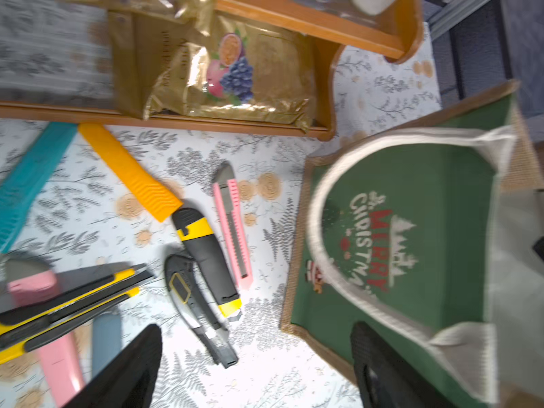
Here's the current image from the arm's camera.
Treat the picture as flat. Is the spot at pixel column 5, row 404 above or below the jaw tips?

below

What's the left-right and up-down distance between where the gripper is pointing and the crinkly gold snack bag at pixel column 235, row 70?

left 23 mm, up 96 mm

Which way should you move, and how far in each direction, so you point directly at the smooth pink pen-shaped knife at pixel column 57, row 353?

left 200 mm, down 146 mm

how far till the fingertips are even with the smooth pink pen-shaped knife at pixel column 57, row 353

approximately 81 mm

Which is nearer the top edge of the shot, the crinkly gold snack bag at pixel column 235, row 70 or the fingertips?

the crinkly gold snack bag at pixel column 235, row 70

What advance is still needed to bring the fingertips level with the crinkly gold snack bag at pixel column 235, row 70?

approximately 261 mm

